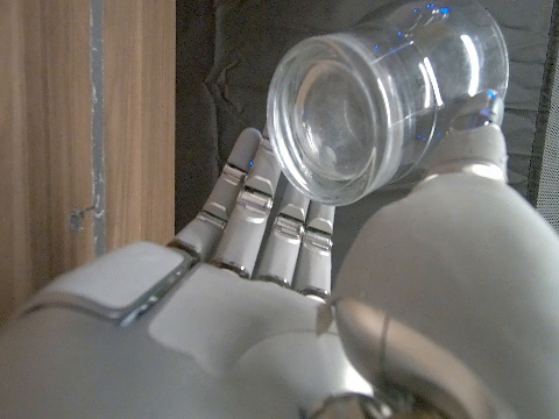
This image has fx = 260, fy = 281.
**How much further away from here is the point at (227, 125) than the point at (13, 200)?**
approx. 0.344 metres

**Is the point at (1, 94) nearer to the camera than the point at (66, 193), or the other way round?**
the point at (1, 94)

**Determine whether the point at (1, 298) is located at a distance greater than 0.05 metres from the camera. Write 1 for yes and 0 for no.**
1

**How far into the scene is the point at (368, 65), counting from the camera?**
approx. 0.093 metres

